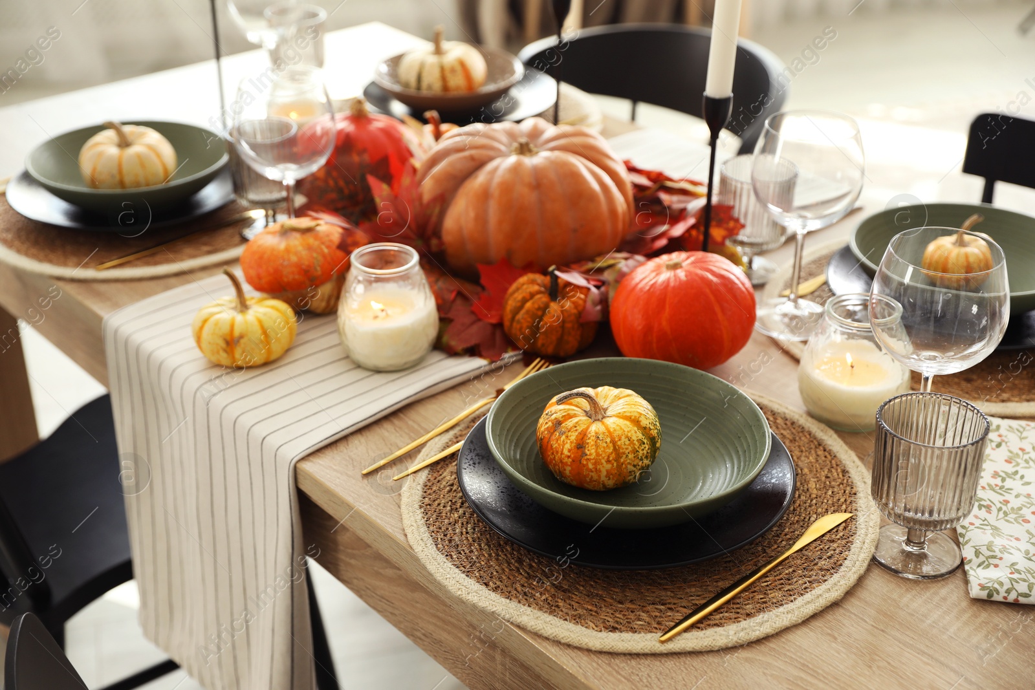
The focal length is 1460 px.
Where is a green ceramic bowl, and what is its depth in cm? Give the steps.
Position in the image: (681, 465)
Opposite edges: (486, 436), (768, 448)
Span in pixels = √((768 − 486)² + (448 − 436)²) = 282 px
Real span ≈ 23.3 cm
Distance from the camera = focal length × real span / span in pixels = 1460 × 23.3 / 282 = 120.6 cm
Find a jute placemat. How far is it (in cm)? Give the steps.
Position in the image: (671, 590)
Opposite edges: (435, 573), (874, 544)
Span in pixels = √((874 − 435)² + (573 − 544)²) = 440 px
Real span ≈ 33.8 cm
Distance from the camera = focal length × real span / span in pixels = 1460 × 33.8 / 440 = 112.2 cm
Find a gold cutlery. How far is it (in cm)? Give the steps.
Position in the image: (755, 575)
Opposite edges: (660, 641), (852, 513)
Span in pixels = √((852 − 660)² + (641 − 513)²) = 231 px
Real span ≈ 17.6 cm
Distance from the camera = focal length × real span / span in pixels = 1460 × 17.6 / 231 = 111.2 cm
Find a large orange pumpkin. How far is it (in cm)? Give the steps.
Position in the image: (526, 193)
Opposite edges: (420, 187), (631, 200)
Span in pixels = √((631 − 420)² + (200 − 187)²) = 211 px
Real span ≈ 21.4 cm
Distance from the camera = focal length × real span / span in pixels = 1460 × 21.4 / 211 = 148.1 cm
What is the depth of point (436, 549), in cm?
114.5
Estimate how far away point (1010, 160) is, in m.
1.82
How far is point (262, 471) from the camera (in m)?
1.30
